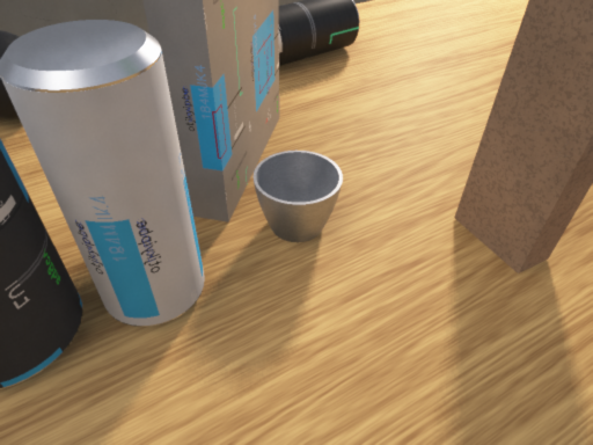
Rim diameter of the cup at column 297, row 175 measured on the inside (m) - 0.048 m
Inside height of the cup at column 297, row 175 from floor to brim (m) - 0.032 m
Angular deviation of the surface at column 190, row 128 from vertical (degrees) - 0 degrees
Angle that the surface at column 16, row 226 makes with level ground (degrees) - 90 degrees
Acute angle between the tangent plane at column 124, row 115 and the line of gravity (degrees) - 0 degrees
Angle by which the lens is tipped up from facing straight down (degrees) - 47 degrees
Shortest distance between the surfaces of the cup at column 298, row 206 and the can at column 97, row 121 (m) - 0.041 m
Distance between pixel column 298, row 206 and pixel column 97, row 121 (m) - 0.118 m
